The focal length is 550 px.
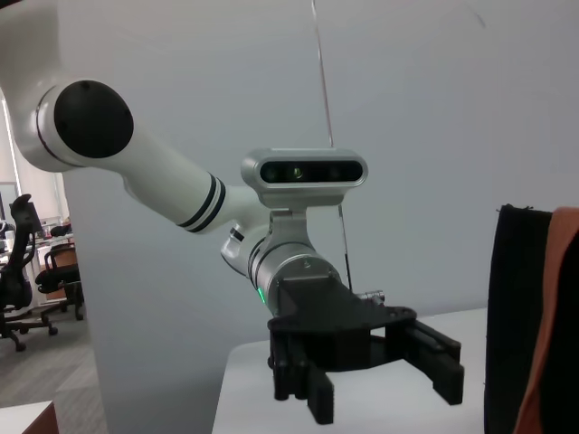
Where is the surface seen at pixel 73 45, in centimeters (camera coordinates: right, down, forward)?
(-31.0, -24.2, 77.4)

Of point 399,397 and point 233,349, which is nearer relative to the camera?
point 399,397

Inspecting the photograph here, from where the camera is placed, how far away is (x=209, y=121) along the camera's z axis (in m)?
0.80

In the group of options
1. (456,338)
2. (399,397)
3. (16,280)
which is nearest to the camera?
(399,397)

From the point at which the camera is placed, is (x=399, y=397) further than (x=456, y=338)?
No

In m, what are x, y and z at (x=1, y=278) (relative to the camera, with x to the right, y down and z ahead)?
(-1.878, 0.382, 3.533)

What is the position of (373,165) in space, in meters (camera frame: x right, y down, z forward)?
(0.117, -0.080, 0.825)

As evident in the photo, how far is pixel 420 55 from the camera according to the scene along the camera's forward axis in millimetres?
811

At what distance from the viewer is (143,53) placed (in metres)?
0.78

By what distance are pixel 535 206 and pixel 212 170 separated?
49.6 cm

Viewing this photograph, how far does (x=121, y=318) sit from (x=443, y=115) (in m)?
0.56

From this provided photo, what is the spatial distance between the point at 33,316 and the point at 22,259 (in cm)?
81.7

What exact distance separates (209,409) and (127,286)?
0.734 ft

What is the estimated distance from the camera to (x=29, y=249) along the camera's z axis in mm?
3848

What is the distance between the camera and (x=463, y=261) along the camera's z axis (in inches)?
33.56

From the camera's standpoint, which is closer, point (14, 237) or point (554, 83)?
point (554, 83)

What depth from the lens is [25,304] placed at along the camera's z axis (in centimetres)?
368.1

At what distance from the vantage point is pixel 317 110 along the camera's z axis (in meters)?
0.81

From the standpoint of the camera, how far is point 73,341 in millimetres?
3655

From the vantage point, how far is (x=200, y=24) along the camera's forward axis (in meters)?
0.78

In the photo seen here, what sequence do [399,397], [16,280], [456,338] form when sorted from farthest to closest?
[16,280] > [456,338] > [399,397]

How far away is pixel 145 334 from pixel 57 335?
344.8cm

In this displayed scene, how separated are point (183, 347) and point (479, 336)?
422 millimetres
